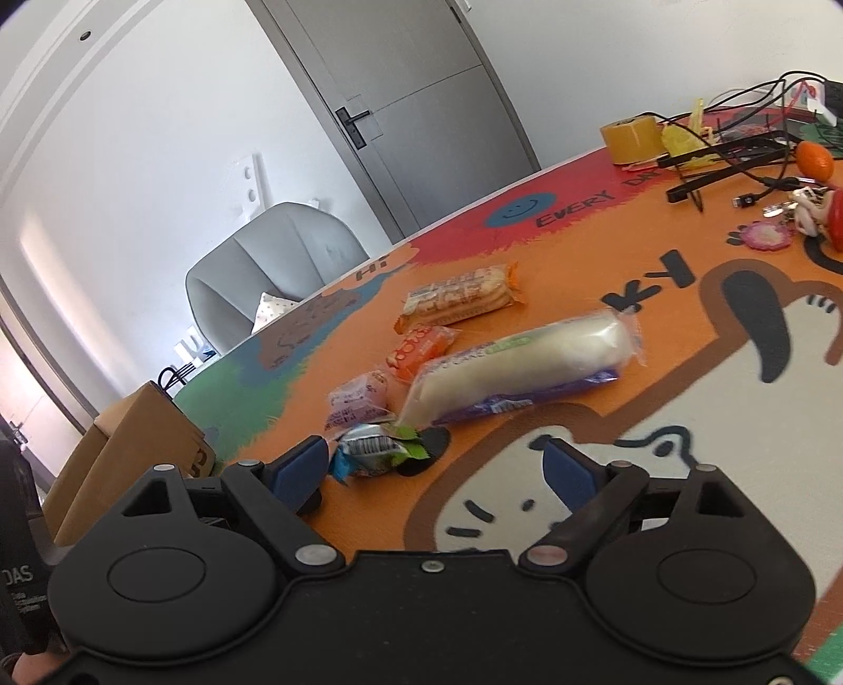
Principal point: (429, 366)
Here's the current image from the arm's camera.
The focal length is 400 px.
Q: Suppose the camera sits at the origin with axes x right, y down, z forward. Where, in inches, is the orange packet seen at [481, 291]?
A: [1.4, -1.6, 11.3]
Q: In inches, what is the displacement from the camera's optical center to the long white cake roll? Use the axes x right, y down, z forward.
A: [2.6, 0.1, 7.2]
